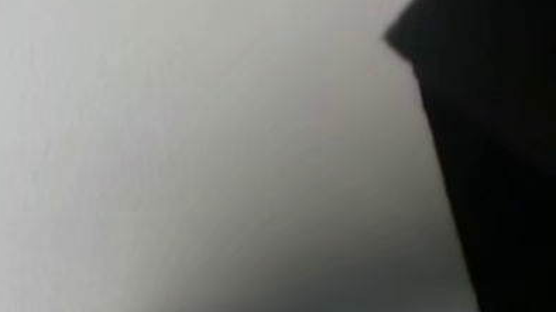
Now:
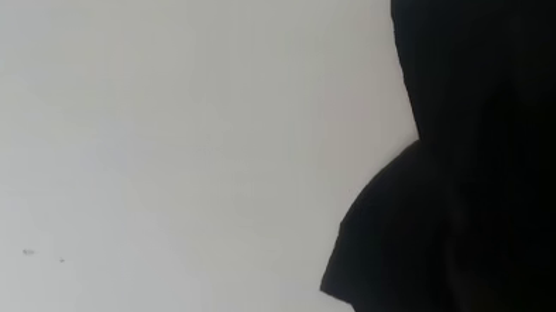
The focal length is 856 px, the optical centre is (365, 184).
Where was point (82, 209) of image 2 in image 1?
out of view
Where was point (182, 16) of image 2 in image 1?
out of view
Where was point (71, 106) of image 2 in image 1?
out of view
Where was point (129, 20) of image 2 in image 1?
out of view
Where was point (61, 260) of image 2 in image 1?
out of view
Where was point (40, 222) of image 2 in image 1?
out of view
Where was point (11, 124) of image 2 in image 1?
out of view
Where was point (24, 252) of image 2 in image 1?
out of view
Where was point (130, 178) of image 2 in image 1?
out of view
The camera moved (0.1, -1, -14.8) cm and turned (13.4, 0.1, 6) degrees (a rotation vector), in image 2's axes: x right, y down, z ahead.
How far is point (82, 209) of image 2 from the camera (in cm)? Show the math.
Same point in image 1: out of view, so can't triangulate
Estimated depth ≈ 23.8 cm
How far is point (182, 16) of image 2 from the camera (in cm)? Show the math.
Same point in image 1: out of view, so can't triangulate
Estimated depth ≈ 23.5 cm
